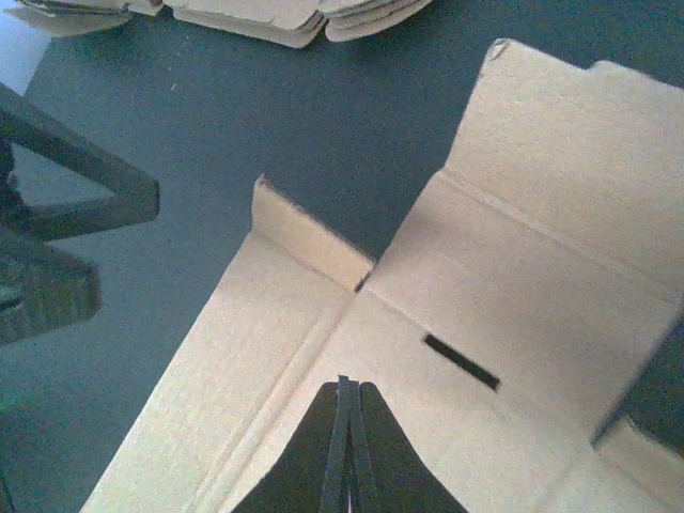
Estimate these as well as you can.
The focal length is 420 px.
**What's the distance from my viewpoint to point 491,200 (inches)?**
about 6.4 in

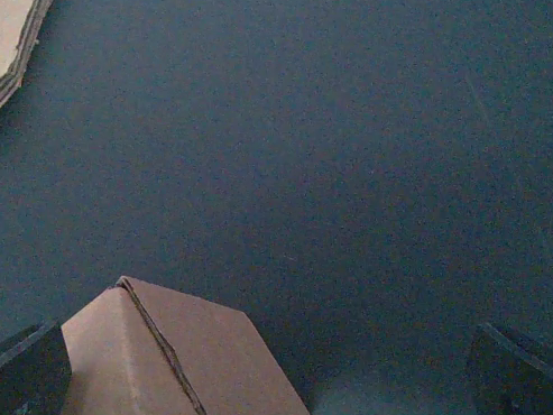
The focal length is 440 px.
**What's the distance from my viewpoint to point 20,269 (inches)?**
about 9.3 in

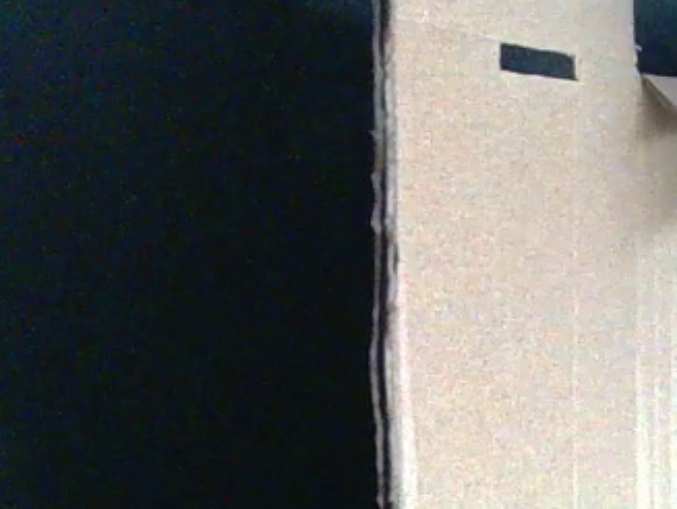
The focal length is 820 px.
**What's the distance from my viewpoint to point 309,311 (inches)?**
about 4.9 in

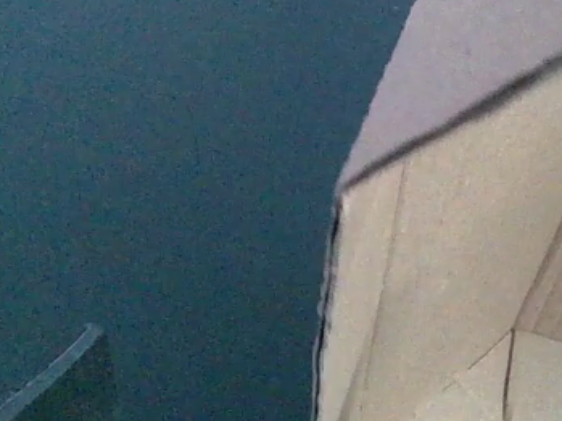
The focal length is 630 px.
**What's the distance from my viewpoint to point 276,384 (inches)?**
about 9.6 in

